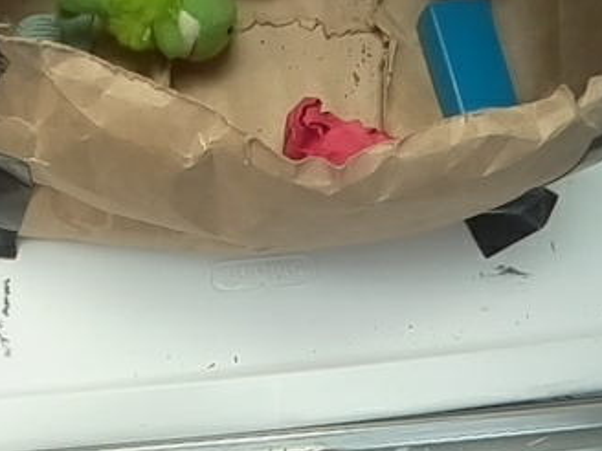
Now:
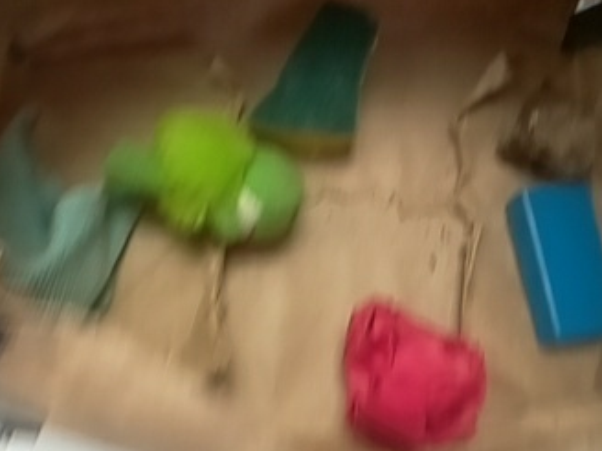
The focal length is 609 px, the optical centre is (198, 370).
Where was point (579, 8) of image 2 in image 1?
out of view
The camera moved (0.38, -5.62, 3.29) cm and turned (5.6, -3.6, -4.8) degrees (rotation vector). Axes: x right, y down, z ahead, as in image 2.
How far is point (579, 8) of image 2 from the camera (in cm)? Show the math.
Match in image 1: out of view, so can't triangulate
Depth by eye ~ 22.9 cm
